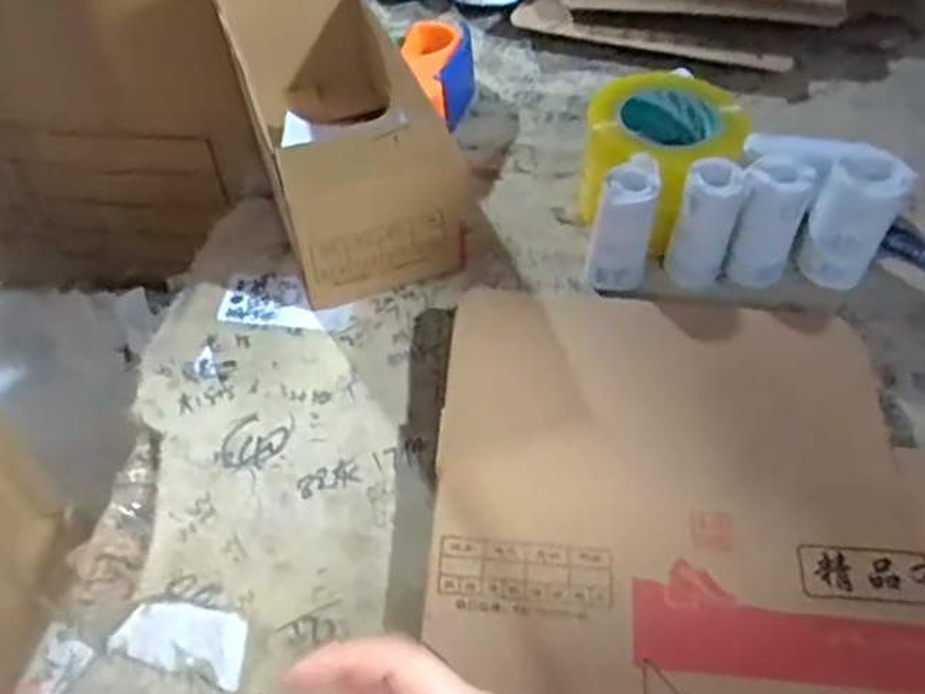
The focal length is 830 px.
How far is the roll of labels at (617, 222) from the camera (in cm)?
63.7
